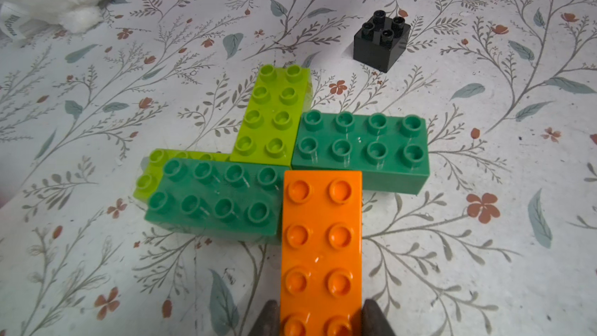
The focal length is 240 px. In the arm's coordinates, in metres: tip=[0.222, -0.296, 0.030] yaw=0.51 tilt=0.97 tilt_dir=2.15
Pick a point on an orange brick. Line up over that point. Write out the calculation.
Orange brick: pixel (320, 247)
Going straight down, the gripper lands at: (324, 311)
Error right in the picture ≈ 0.000 m
Error up in the picture ≈ 0.019 m
Picture right, in the arm's axes = (cos(yaw), sin(yaw)) = (cos(0.51), sin(0.51)) = (0.873, 0.488)
Picture up, in the arm's axes = (-sin(yaw), cos(yaw)) = (-0.488, 0.873)
Move = error right * picture right + error up * picture up = 0.000 * (0.873, 0.488) + 0.019 * (-0.488, 0.873) = (-0.009, 0.017) m
Target = tip + move = (0.222, -0.296) + (-0.009, 0.017) = (0.213, -0.279) m
Length of the move = sqrt((-0.009)^2 + 0.017^2) = 0.019 m
Already lined up (within 0.02 m)? 0.019 < 0.02, so yes
